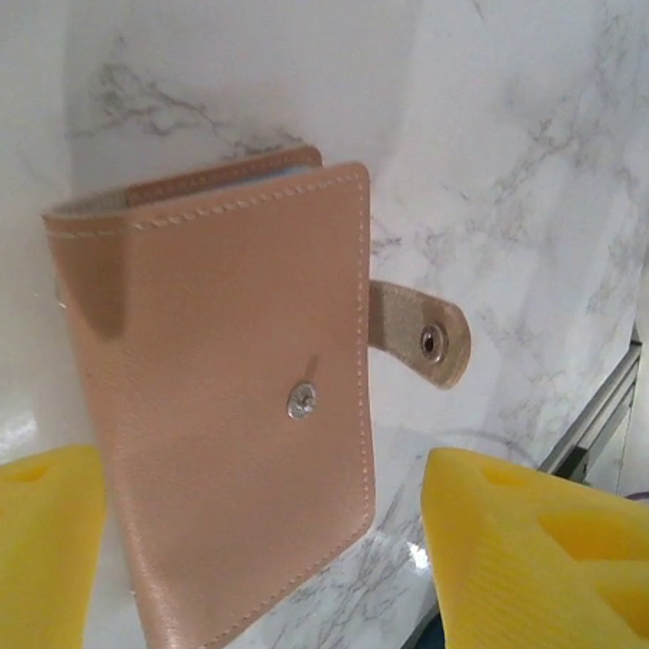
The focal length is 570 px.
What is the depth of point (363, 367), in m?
0.143
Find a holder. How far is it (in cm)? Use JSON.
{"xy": [232, 405], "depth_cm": 11.9}
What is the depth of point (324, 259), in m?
0.124
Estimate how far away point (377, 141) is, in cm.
18.0
